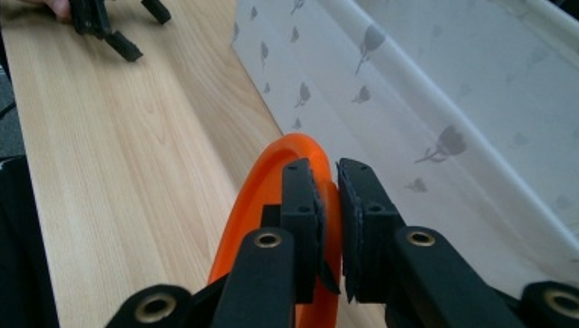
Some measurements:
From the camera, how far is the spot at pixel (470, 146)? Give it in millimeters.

190 millimeters from the camera.

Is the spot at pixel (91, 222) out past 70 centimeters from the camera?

No.

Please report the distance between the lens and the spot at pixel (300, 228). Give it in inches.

It's 3.1 inches away.

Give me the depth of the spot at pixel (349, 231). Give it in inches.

Roughly 3.3 inches.

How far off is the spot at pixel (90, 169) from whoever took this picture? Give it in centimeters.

It's roughly 33.7 centimeters from the lens.

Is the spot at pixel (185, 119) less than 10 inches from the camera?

No.

